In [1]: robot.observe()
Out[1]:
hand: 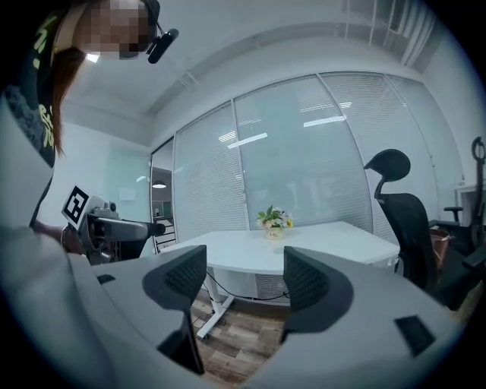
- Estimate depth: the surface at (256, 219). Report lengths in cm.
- About 102.6 cm.
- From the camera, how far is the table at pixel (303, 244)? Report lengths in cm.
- Roughly 50.8 cm from the viewpoint.
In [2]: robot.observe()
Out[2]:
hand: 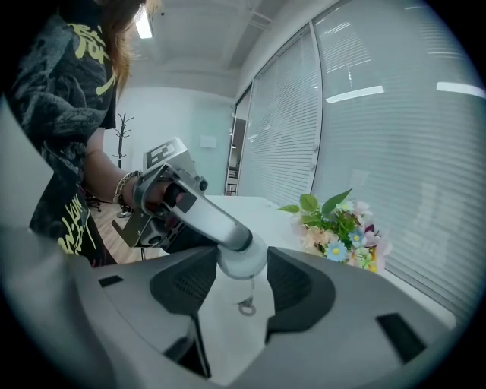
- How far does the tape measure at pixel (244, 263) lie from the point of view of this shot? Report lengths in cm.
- 9.4 cm, roughly.
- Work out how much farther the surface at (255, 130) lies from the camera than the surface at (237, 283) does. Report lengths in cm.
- It's 98.0 cm farther away.
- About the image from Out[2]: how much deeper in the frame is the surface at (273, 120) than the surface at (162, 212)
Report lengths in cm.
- Close to 73.4 cm.
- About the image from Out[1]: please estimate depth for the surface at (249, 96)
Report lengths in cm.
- It's 116.8 cm away.
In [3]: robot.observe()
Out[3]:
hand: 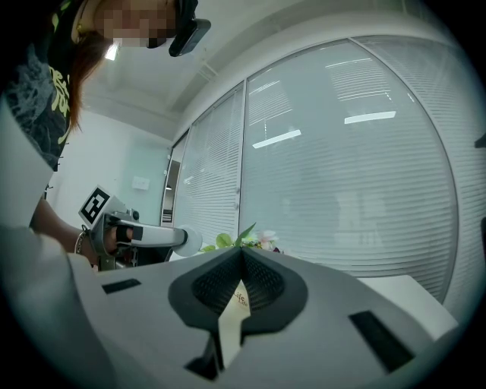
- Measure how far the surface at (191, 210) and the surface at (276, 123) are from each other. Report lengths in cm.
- About 98.5 cm apart.
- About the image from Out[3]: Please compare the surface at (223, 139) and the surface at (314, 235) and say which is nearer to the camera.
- The surface at (314, 235) is nearer the lens.
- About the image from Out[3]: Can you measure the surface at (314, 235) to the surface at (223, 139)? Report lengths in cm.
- Roughly 93.1 cm in a straight line.
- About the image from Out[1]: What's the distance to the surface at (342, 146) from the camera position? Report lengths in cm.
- About 76.9 cm from the camera.
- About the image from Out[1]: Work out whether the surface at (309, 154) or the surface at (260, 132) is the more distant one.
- Probably the surface at (260, 132).
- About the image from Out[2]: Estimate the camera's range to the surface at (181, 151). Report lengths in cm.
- Looks like 13.2 cm.
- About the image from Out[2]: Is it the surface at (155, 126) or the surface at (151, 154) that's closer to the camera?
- Pretty sure it's the surface at (151, 154).
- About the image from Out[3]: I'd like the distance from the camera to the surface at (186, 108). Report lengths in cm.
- The camera is 217.7 cm from the surface at (186, 108).
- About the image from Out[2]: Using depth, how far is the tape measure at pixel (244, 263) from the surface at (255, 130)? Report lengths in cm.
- roughly 132.2 cm
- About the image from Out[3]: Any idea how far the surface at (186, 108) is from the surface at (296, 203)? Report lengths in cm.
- Roughly 308.4 cm.
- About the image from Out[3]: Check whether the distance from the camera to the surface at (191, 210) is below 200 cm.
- yes
